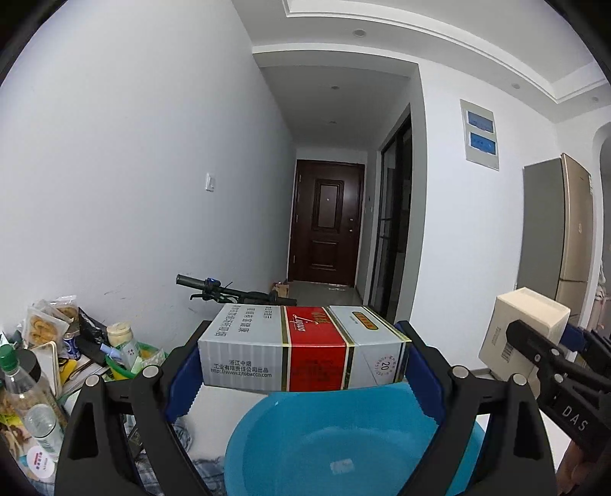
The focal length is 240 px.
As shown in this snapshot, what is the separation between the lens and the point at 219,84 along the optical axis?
0.983m

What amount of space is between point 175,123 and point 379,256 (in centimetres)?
266.9

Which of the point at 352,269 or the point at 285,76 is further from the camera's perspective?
the point at 352,269

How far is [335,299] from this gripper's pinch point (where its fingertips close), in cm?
334.4

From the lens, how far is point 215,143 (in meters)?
1.134

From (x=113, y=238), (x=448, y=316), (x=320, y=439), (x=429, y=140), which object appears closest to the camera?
(x=320, y=439)

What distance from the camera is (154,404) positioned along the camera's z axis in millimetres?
51

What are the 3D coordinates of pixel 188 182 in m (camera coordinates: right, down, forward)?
(-0.542, -0.350, 0.955)

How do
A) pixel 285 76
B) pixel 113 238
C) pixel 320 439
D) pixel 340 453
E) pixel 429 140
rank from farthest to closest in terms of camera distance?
1. pixel 285 76
2. pixel 429 140
3. pixel 113 238
4. pixel 320 439
5. pixel 340 453

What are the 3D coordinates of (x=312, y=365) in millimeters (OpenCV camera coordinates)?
(3, 42, 84)

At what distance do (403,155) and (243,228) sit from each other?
1712 mm

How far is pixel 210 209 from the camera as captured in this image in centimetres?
122.4

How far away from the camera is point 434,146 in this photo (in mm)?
1231

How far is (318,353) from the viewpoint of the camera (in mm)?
84

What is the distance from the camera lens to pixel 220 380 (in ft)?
0.271

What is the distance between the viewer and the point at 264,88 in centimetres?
171.8

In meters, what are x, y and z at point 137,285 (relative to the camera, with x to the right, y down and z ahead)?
(-0.608, 0.103, 0.691)

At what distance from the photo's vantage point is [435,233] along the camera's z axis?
4.315 ft

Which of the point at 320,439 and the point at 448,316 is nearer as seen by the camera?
the point at 320,439

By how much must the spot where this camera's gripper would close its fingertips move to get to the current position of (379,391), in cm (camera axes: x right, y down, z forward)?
(12.7, 19.4, 21.0)

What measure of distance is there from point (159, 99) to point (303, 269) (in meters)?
3.719

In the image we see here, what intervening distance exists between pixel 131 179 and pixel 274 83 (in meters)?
1.874

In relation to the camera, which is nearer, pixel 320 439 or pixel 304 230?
pixel 320 439

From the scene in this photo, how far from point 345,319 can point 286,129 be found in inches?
130.24

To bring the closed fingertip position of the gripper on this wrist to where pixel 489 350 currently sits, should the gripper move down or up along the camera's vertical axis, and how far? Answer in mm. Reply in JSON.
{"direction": "down", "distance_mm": 37}

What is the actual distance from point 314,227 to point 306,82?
2.569 meters

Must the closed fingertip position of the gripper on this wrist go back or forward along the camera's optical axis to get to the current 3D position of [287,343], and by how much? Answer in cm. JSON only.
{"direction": "back", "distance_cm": 4.5}
